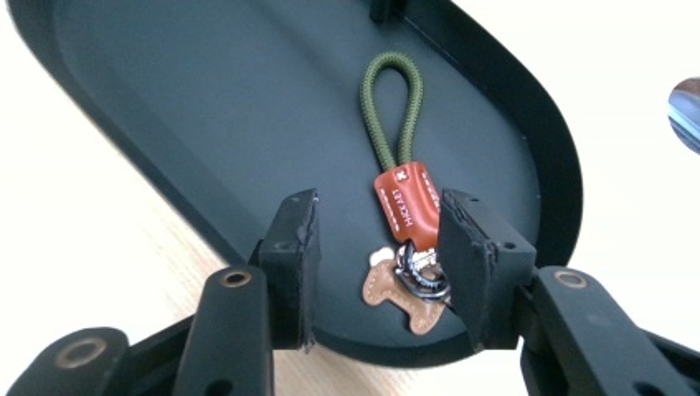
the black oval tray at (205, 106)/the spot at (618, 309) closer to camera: the spot at (618, 309)
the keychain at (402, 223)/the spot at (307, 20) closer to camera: the keychain at (402, 223)
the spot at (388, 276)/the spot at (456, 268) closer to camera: the spot at (456, 268)
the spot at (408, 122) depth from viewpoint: 181 mm
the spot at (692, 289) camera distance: 177 mm
